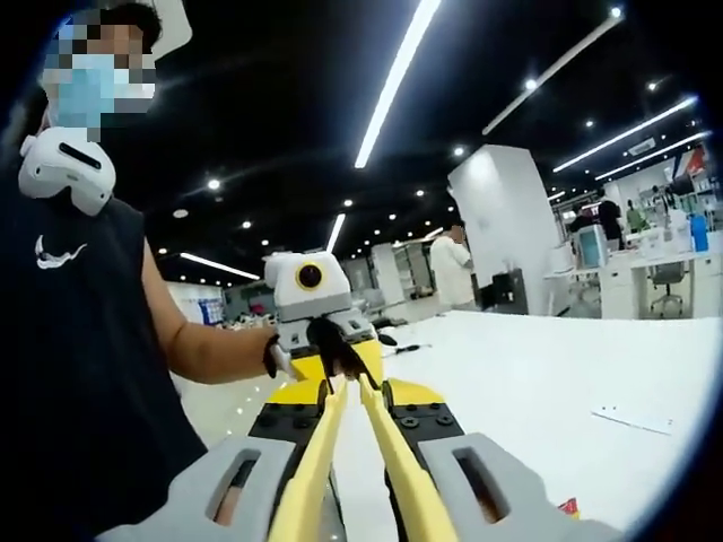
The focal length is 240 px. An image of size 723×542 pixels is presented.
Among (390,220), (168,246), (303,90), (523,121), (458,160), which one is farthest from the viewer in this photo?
(390,220)

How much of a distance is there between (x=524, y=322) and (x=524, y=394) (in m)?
0.719

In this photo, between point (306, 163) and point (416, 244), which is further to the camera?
point (416, 244)

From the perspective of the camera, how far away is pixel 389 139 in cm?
253.7

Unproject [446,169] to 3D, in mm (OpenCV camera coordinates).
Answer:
(1458, -1715, 3402)

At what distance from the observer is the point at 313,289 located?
0.228m

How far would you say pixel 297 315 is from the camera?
0.746 ft

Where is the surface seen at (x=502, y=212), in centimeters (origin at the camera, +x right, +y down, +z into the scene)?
(183.7, -79.7, 254.2)

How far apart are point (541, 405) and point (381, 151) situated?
119.87 inches

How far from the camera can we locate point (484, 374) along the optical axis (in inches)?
28.52

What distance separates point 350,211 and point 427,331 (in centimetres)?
337.0

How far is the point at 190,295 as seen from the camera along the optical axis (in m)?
5.239

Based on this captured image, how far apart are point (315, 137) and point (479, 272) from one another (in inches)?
112.31

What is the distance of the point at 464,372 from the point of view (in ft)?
2.623

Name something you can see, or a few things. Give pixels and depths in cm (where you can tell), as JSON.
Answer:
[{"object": "white pillar", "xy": [503, 226], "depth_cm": 257.7}, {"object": "standing person", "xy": [454, 265]}]

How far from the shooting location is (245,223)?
374.3 centimetres

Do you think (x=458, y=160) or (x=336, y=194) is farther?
(x=336, y=194)

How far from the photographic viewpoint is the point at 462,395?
640mm
